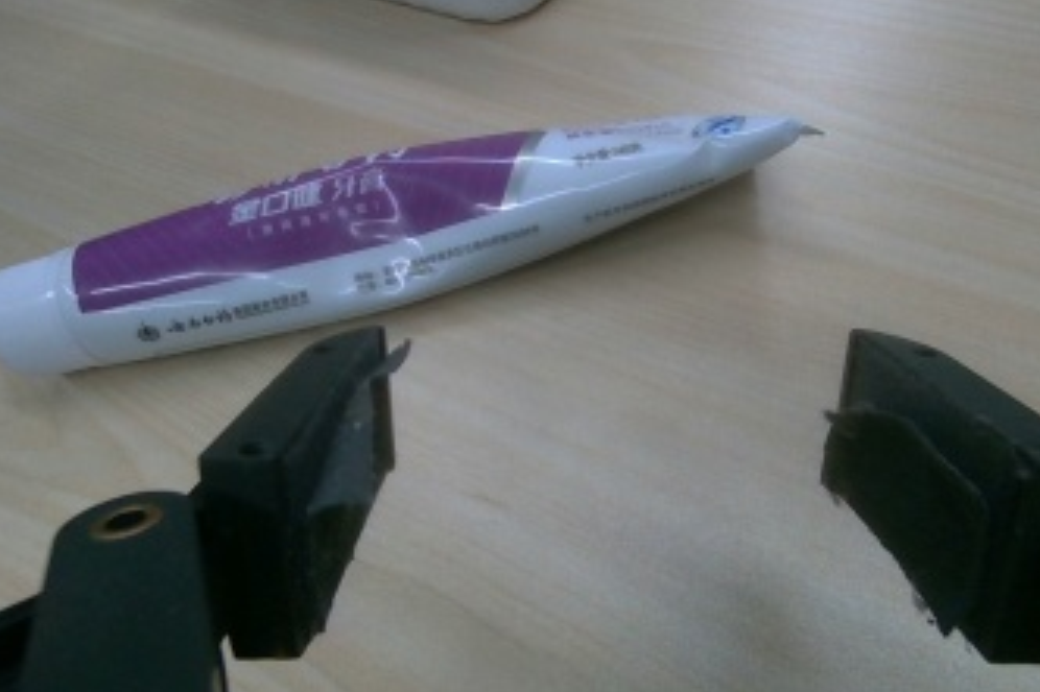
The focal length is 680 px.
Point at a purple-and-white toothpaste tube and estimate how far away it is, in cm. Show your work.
Position in the image: (358, 233)
Opposite edges: (375, 155), (418, 299)
Size in pixels = √((418 − 375)² + (299 − 155)²) = 150 px
Physical size ≈ 3.6 cm
Distance = focal length × physical size ÷ size in pixels = 680 × 3.6 ÷ 150 = 16.3 cm
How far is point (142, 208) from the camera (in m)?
0.21
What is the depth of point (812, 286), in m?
0.17
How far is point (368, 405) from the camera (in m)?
0.09
